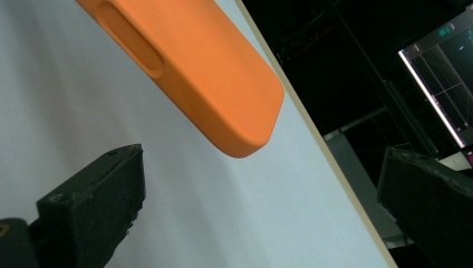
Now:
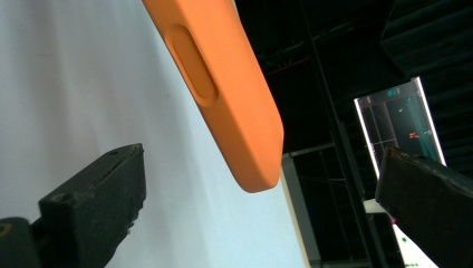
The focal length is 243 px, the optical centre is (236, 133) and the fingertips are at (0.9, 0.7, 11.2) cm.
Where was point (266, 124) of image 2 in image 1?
[247, 85]
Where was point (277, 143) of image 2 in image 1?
[270, 103]
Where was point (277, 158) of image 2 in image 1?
[271, 117]
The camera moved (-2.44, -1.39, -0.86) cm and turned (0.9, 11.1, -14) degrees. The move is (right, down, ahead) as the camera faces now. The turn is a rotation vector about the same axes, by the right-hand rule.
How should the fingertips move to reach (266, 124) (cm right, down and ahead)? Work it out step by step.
Same point in image 1: (247, 85)
Lens distortion: small
With the camera's turn undone = (247, 85) rotated by (-0.9, -11.1, 14) degrees = (211, 87)
Disparity in x = 211 - 266 = -55 px
Pixels from centre = 211 - 236 = -25 px
Depth = (focal length × move right - pixels from centre × move ahead) / disparity = (243 × (-2.44) - (-25) × (-0.86)) / (-55) = (-592.92 - 21.5) / (-55) = -614.42 / (-55) = 11.2 cm
Right of the camera = (x - centre x) × depth / focal length = (266 - 236) × 11.2 / 243 = 1.4 cm
Down from the camera = (y - centre y) × depth / focal length = (124 - 133) × 11.2 / 243 = -0.4 cm
From the fingertips = (right, down, depth) - fingertips = (1.4, -0.4, 11.2) - (0.9, 0.7, 11.2) = (0.5, -1.1, 0.0) cm
Between the fingers? maybe
